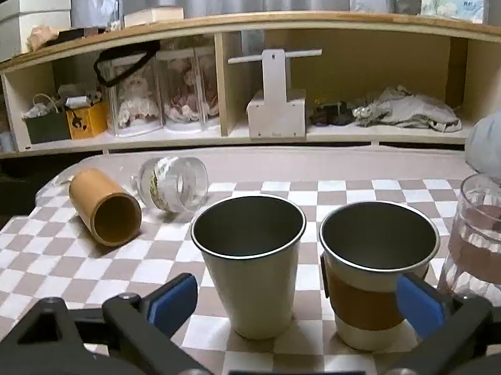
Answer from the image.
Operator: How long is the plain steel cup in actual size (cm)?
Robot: 11.0 centimetres
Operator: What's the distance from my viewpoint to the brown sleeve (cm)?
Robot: 22.9 centimetres
